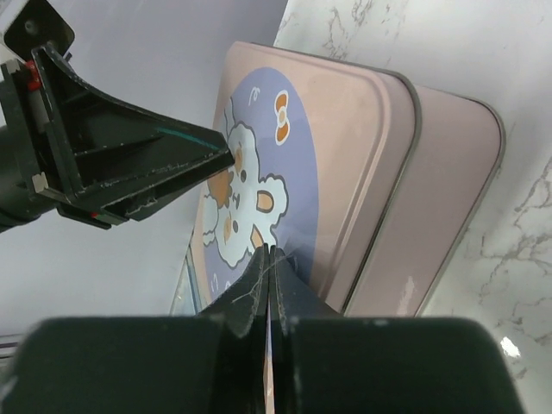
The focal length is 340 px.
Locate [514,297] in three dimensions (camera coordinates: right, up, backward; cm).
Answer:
(8.5, -3.2, -11.8)

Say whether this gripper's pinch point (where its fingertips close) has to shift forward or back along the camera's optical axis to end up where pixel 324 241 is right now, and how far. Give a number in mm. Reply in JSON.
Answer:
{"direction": "back", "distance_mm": 31}

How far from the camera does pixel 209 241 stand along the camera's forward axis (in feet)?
0.836

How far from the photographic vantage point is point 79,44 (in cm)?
32.0

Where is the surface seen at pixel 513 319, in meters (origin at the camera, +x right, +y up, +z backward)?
(0.085, -0.040, -0.118)

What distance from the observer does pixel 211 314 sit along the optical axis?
0.077 meters

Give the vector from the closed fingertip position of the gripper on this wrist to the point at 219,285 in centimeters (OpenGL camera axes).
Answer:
(-3.5, -3.2, -7.6)

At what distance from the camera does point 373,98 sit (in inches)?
3.96

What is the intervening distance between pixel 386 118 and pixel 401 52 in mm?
94

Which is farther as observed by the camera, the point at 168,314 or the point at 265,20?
the point at 168,314

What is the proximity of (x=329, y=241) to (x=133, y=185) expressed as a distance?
0.392ft

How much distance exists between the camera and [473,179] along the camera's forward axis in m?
0.122

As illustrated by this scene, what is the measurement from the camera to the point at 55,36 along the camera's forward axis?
23.3 centimetres

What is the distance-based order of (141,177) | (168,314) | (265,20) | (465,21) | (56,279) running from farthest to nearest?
1. (168,314)
2. (56,279)
3. (265,20)
4. (141,177)
5. (465,21)

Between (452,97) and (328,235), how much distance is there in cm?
6.7

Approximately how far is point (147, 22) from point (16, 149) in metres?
0.215

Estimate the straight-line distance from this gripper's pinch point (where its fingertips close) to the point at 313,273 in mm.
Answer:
31

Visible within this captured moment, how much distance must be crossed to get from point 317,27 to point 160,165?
0.500ft

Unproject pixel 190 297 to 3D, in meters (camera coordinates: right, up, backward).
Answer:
(-0.132, -0.141, -0.526)

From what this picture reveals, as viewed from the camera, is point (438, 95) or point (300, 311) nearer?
point (300, 311)

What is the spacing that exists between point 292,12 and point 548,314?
0.880 feet

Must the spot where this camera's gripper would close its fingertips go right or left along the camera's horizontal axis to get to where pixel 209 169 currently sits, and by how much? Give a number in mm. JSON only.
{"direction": "left", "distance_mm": 40}

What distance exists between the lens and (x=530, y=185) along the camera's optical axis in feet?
0.377

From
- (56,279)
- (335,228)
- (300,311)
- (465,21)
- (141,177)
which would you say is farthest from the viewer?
(56,279)

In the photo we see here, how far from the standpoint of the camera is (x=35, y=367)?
0.031m

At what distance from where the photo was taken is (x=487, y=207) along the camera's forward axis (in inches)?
5.02

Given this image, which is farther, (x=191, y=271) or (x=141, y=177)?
(x=191, y=271)
